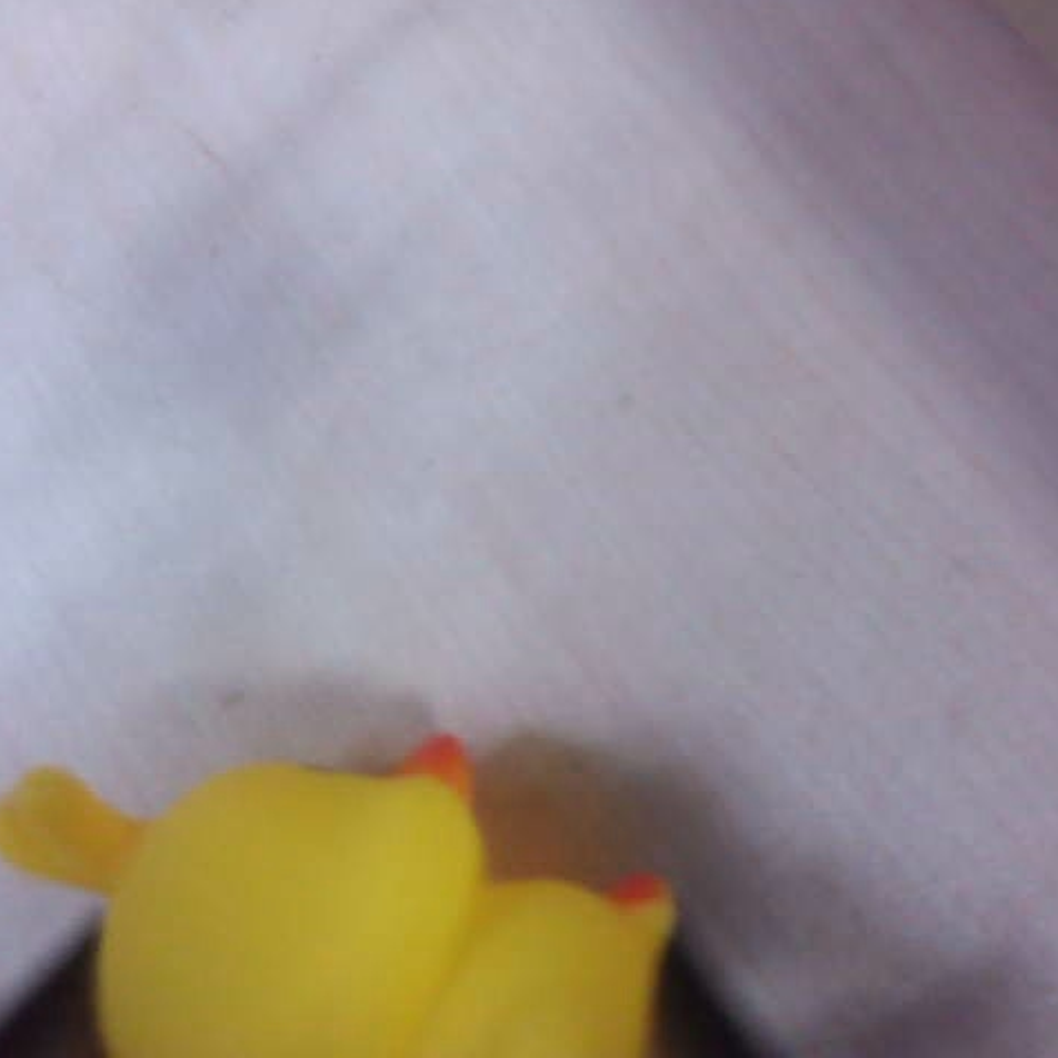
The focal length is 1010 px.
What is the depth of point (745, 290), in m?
0.112
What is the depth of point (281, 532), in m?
0.120
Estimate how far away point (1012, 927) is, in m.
0.103
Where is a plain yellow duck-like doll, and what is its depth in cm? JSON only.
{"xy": [305, 912], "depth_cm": 8.1}
